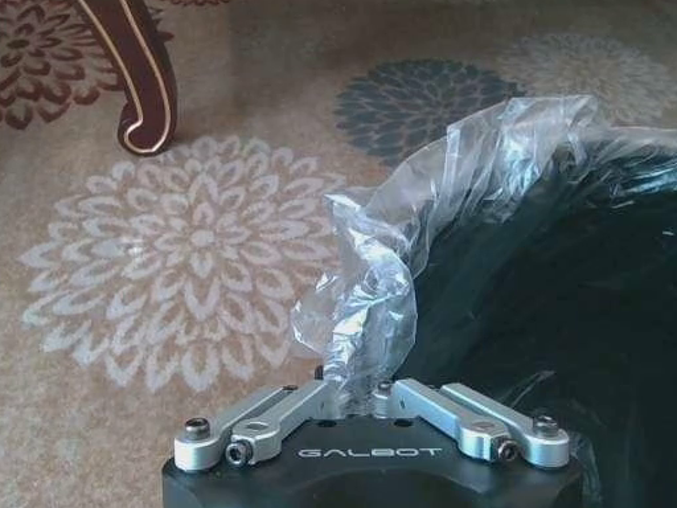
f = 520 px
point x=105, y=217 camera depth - 0.711 m
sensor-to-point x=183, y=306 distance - 0.620 m
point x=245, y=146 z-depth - 0.826 m
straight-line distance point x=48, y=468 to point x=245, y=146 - 0.522 m
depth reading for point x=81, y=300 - 0.617 m
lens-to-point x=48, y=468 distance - 0.489 m
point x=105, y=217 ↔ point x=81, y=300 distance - 0.143 m
